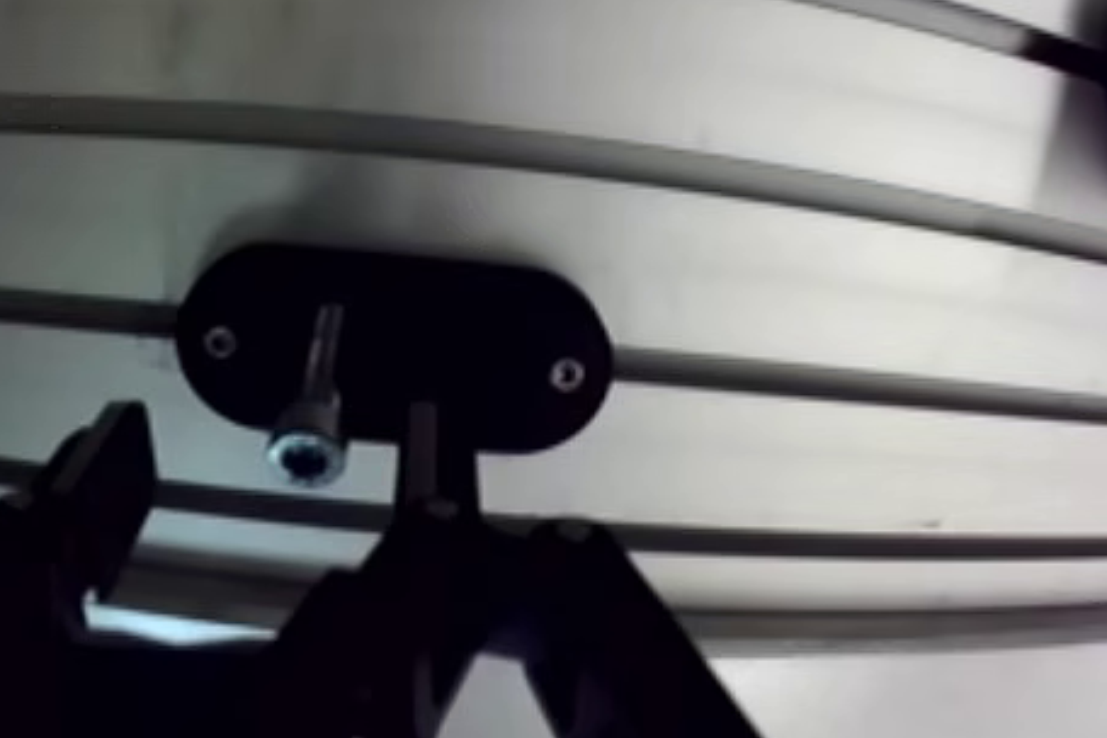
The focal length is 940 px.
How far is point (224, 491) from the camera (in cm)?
24.6
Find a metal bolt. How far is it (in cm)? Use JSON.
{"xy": [564, 372], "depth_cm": 21.7}
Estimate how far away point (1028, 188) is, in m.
0.212
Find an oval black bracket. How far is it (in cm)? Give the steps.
Position in the image: (474, 338)
Opposite edges: (178, 329), (611, 368)
Span in the image = √((611 − 178)² + (368 − 329)²) = 435 px
Physical span ≈ 10.3 cm
Depth = focal length × physical span ÷ span in the image = 940 × 10.3 ÷ 435 = 22.3 cm
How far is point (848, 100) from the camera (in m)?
0.206
